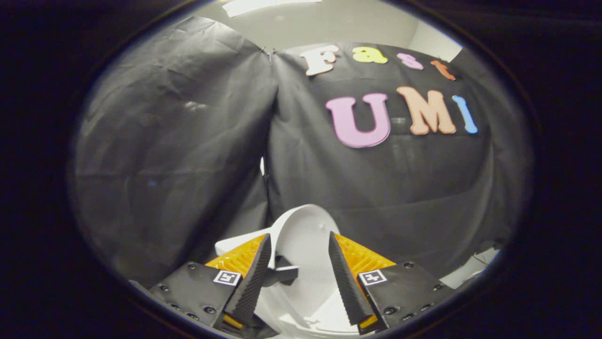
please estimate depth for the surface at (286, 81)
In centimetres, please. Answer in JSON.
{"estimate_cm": 77.2}
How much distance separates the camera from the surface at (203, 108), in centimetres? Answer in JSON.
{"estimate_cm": 42.8}
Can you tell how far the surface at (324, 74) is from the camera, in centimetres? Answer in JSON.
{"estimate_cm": 70.4}
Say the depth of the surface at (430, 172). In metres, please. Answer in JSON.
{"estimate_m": 0.555}
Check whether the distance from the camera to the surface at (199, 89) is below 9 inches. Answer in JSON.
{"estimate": false}
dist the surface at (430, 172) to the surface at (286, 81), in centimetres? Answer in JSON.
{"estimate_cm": 98.6}
